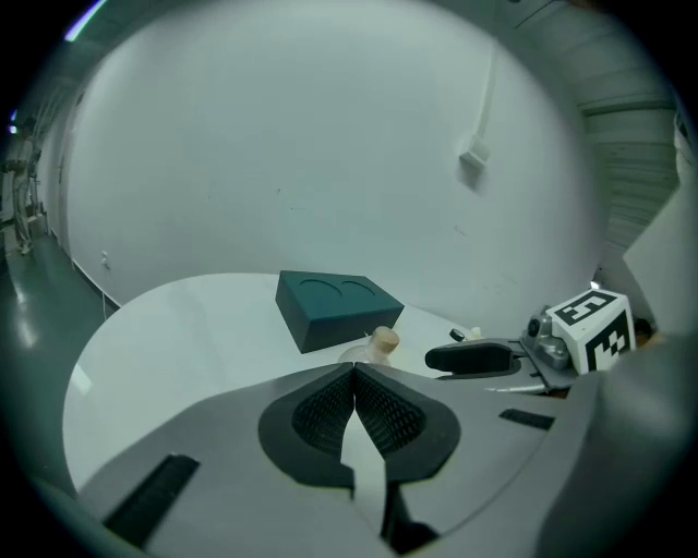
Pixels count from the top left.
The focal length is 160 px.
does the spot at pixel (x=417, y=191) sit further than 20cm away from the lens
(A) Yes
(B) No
(A) Yes
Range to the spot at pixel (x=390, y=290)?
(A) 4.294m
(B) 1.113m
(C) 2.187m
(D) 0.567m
(D) 0.567m
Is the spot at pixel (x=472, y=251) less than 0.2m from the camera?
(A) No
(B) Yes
(A) No
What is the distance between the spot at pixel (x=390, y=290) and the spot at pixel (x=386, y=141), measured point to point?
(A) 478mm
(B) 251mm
(A) 478mm
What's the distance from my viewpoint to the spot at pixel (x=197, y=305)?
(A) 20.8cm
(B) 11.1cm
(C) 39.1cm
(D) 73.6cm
(A) 20.8cm
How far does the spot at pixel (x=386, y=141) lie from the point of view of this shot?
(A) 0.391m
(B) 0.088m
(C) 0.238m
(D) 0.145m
(A) 0.391m
